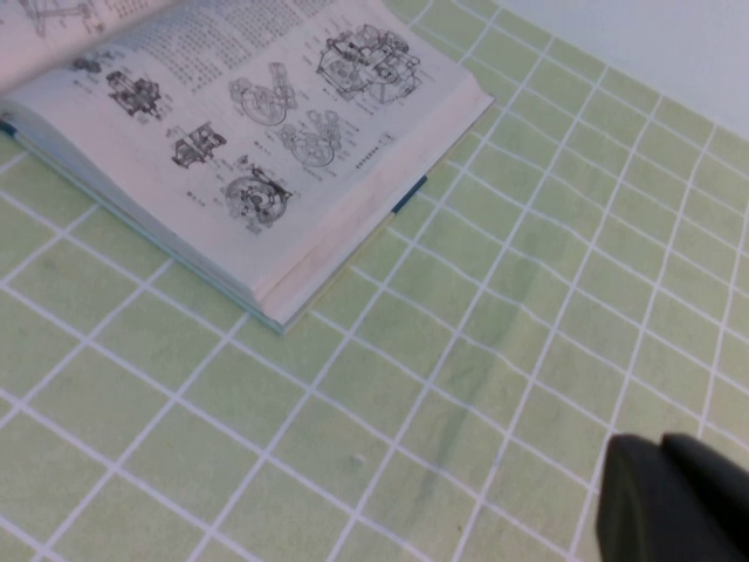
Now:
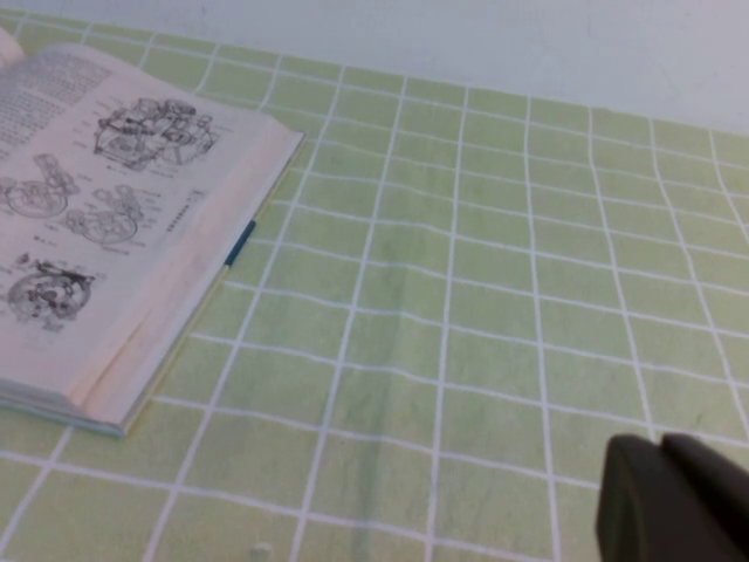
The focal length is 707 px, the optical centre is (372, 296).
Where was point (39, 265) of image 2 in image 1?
[253, 169]
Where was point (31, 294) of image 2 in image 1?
[243, 194]
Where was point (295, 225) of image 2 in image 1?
[459, 191]
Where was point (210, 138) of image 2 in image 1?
[413, 82]
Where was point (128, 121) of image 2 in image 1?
[350, 45]
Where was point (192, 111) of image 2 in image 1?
[405, 49]
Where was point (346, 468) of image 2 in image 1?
[436, 422]
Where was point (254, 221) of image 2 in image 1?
[426, 177]
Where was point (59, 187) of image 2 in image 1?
[282, 99]
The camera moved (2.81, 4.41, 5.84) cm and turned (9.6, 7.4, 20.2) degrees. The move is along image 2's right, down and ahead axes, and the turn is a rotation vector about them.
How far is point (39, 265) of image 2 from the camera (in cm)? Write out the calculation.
In image 1: (253, 169)
Lens distortion: small
Corrected for the turn = (253, 169) rotated by (-9.6, -7.4, -20.2) degrees = (143, 350)
Parallax in x = 143 - 39 = 104 px
Pixels from centre = 143 - 372 = -229 px
Depth = (focal length · move right - pixels from centre · move ahead) / parallax = (707 · 2.81 - (-229) · 5.84) / 104 = (1986.67 - (-1337.36)) / 104 = 3324.03 / 104 = 32.0 cm
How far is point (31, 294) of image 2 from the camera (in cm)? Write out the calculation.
In image 1: (243, 194)
Lens distortion: small
Corrected for the turn = (243, 194) rotated by (-9.6, -7.4, -20.2) degrees = (141, 378)
Parallax in x = 141 - 31 = 110 px
Pixels from centre = 141 - 372 = -231 px
Depth = (focal length · move right - pixels from centre · move ahead) / parallax = (707 · 2.81 - (-231) · 5.84) / 110 = (1986.67 - (-1349.04)) / 110 = 3335.71 / 110 = 30.3 cm
